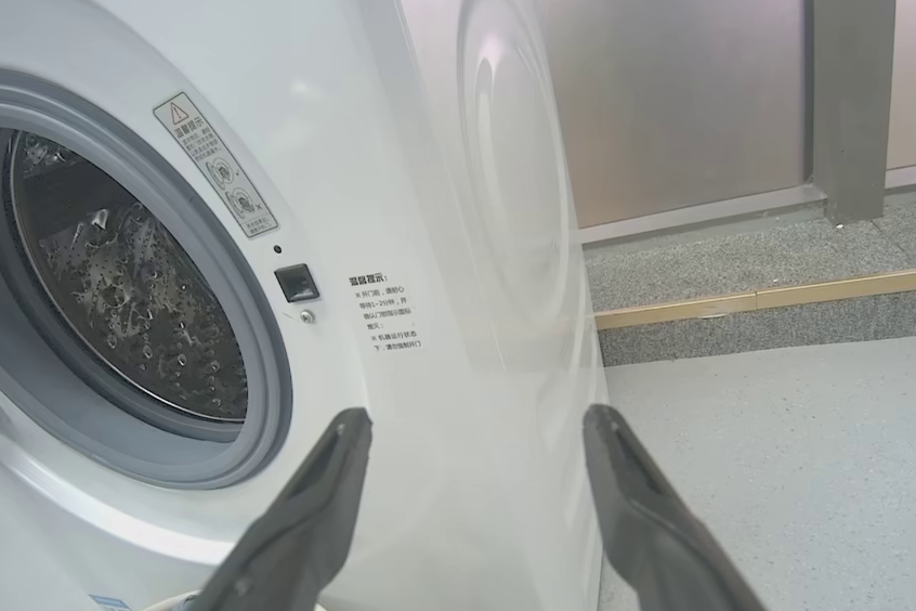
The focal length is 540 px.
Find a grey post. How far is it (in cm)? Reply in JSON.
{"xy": [850, 88], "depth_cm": 90.0}
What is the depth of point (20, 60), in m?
0.304
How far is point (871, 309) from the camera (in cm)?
85.6
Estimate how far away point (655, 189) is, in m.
1.177
